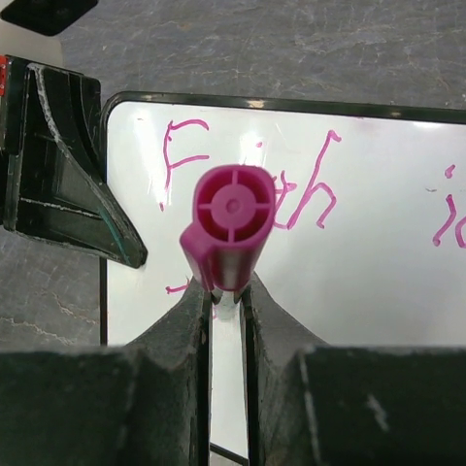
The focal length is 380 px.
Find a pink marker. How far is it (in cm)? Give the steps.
Pixel: (233, 209)
Edges: (193, 216), (266, 239)
Size in pixels = √((266 - 193)² + (239 - 216)²) = 77 px
Physical size ≈ 1.2 cm
Distance from the camera = focal length · physical size / size in pixels = 380 · 1.2 / 77 = 5.9 cm
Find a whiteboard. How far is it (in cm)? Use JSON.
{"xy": [406, 242], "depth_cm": 16.5}
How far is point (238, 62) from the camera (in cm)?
44.0
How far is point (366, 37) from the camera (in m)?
0.399
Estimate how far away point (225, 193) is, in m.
0.058
